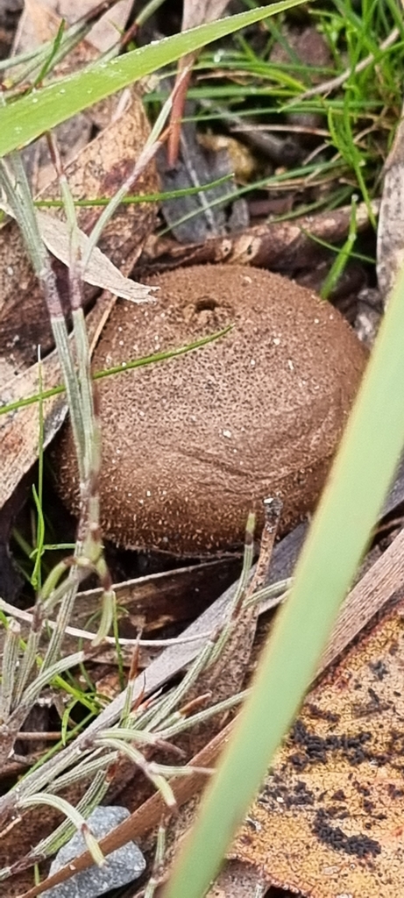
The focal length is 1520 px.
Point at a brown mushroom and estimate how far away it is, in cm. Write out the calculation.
Location: (218, 408)
Endpoints: (113, 539), (309, 292)
Size in the image = √((309 − 113)² + (539 − 292)²) = 315 px
Real size ≈ 4.1 cm
Distance from the camera = focal length × real size ÷ size in the image = 1520 × 4.1 ÷ 315 = 19.8 cm
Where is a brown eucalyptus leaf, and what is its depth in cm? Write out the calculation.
Location: (95, 263)
Endpoints: (37, 215), (146, 301)
Size in the image = √((146 − 37)² + (301 − 215)²) = 139 px
Real size ≈ 1.8 cm
Distance from the camera = focal length × real size ÷ size in the image = 1520 × 1.8 ÷ 139 = 19.7 cm
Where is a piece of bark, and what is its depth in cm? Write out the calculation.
Location: (260, 244)
Endpoints: (138, 263), (368, 224)
Size in the image = √((368 − 138)² + (263 − 224)²) = 233 px
Real size ≈ 3.4 cm
Distance from the camera = focal length × real size ÷ size in the image = 1520 × 3.4 ÷ 233 = 22.2 cm
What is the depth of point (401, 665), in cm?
19.0
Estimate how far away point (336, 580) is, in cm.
12.3
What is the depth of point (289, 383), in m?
0.195
